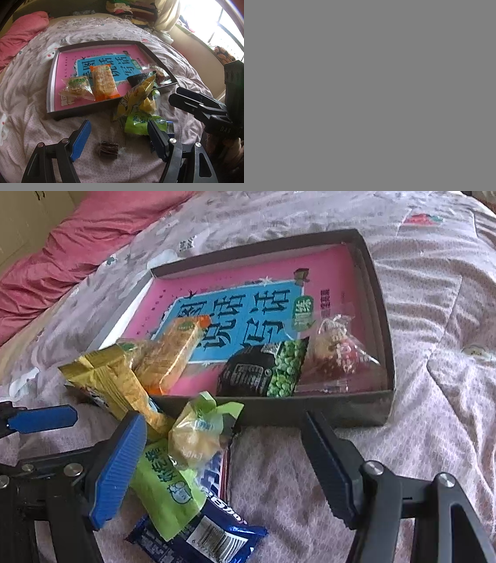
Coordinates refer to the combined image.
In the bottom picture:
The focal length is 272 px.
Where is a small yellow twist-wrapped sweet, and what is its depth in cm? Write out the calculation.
Position in the image: (191, 439)
Edge pixels: (175, 420), (227, 443)
Apparent size = √((227 − 175)² + (443 − 420)²) = 57 px
True size ≈ 3.5 cm
Distance from the camera = focal length × true size / apparent size = 272 × 3.5 / 57 = 16.7 cm
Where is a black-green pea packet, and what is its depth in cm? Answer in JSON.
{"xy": [263, 372], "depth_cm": 17.7}
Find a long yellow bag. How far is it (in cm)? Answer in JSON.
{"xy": [116, 384], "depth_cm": 13.9}
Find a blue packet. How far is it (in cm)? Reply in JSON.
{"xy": [202, 549], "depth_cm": 11.7}
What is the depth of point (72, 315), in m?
0.45
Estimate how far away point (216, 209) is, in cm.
64.9
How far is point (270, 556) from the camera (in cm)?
11.6
